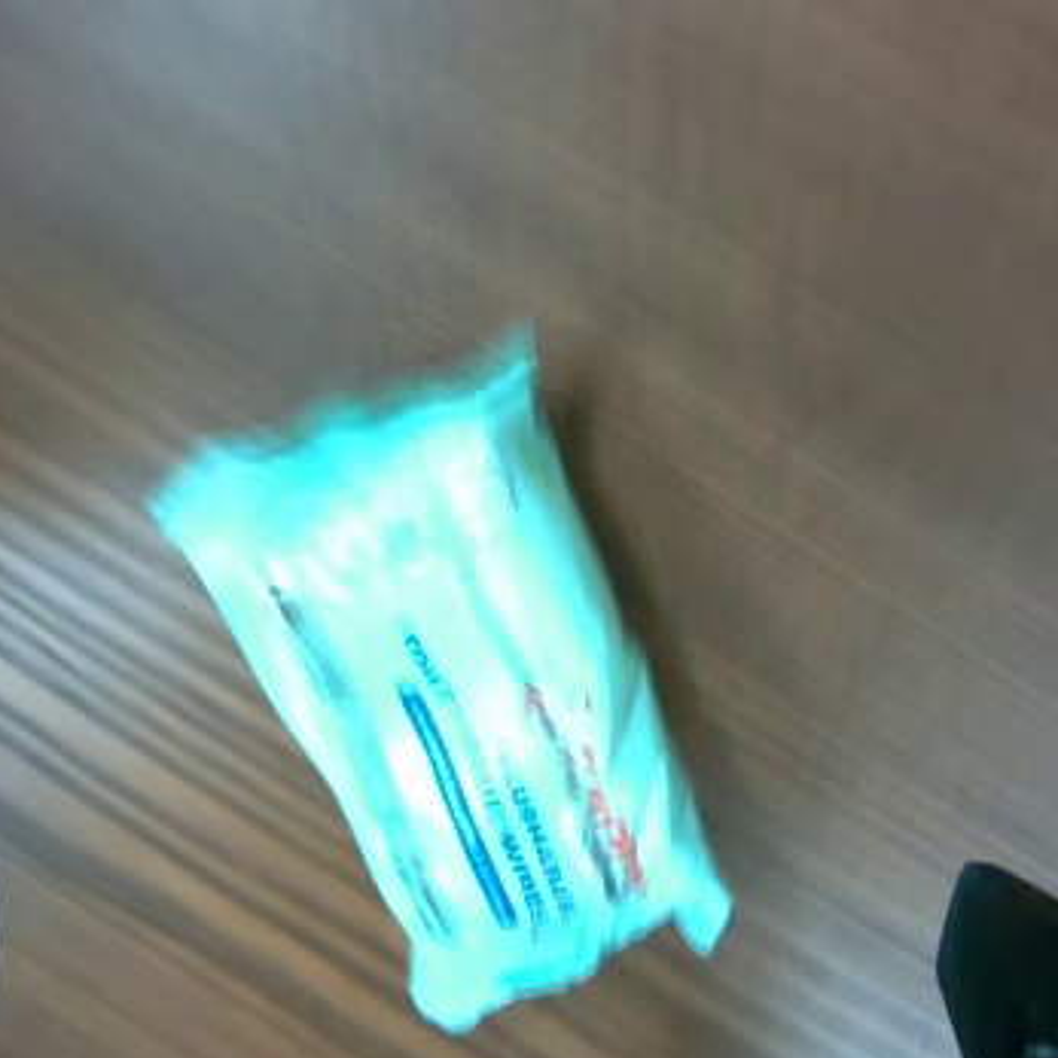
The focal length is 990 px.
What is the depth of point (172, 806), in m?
0.238
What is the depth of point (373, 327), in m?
0.197
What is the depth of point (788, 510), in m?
0.189
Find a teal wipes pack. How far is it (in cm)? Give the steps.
Location: (376, 532)
Opposite edges: (334, 404), (544, 993)
Size in the image = √((544 − 334)² + (993 − 404)²) = 625 px
Actual size ≈ 12.4 cm
Distance from the camera = focal length × actual size / size in the image = 990 × 12.4 / 625 = 19.6 cm
